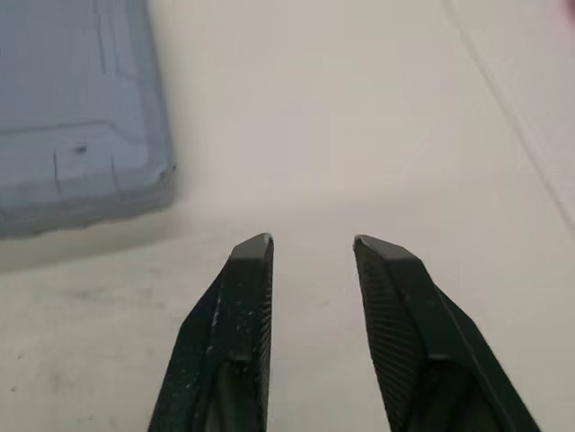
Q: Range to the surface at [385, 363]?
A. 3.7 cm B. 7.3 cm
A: B
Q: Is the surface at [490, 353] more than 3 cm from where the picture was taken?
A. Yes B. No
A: A
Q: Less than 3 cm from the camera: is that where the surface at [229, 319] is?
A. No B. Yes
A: A
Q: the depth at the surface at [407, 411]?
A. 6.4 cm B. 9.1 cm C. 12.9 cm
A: A
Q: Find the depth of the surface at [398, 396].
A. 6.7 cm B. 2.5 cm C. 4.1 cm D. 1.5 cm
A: A
